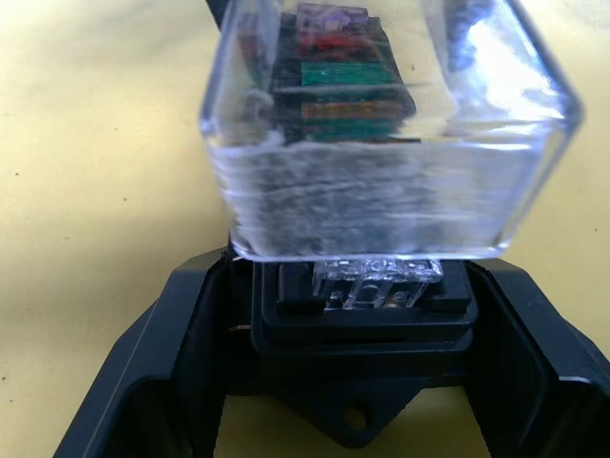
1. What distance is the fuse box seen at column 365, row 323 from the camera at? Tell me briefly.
Maybe 6.6 centimetres.
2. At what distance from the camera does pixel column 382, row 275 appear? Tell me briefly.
It's about 6.3 centimetres away.
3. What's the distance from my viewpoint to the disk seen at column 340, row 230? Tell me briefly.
I can't see the disk here.
